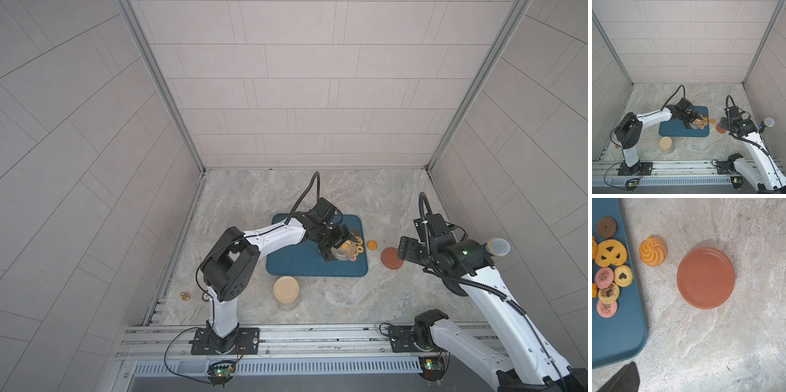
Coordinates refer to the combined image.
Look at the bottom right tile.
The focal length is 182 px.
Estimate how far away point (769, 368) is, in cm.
26.1
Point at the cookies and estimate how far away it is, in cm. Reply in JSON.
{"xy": [597, 262], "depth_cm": 26.9}
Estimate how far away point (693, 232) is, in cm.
27.7
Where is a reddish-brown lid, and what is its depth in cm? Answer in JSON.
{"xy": [705, 277], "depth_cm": 25.5}
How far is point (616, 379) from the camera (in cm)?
8.0
